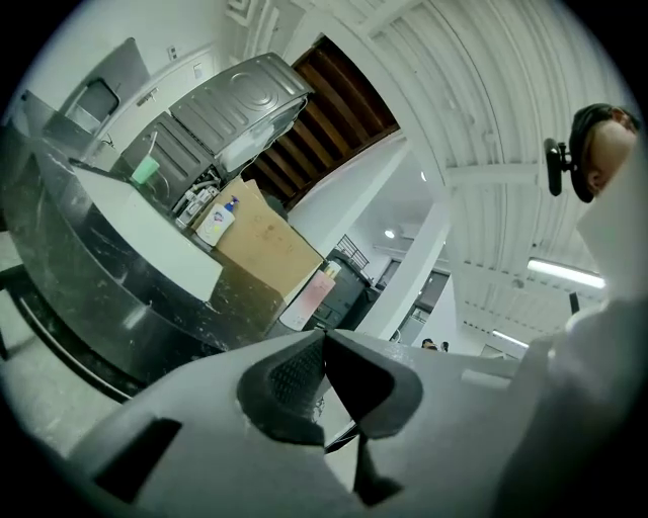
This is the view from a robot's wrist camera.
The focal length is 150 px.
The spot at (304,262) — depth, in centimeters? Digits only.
70.9
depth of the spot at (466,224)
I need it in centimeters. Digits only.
176.2
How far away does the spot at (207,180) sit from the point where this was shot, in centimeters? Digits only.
69.7
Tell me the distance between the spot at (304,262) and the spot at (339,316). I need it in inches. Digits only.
33.6
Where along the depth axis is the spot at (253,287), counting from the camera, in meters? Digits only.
0.505
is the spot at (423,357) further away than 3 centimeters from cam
yes
